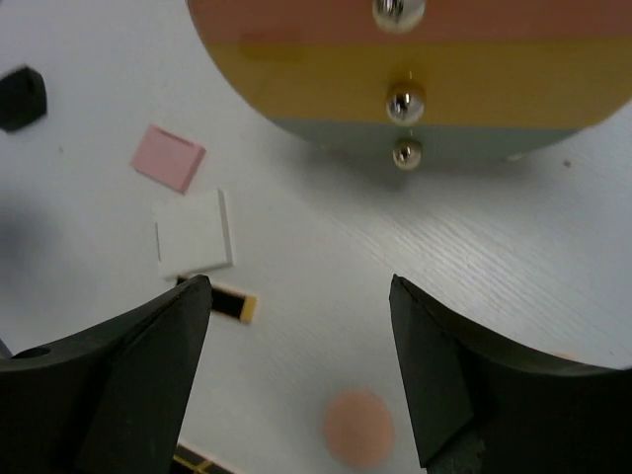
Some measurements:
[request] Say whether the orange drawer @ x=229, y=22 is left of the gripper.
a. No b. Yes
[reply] b
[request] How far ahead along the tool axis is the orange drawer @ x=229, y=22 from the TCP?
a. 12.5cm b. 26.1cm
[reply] a
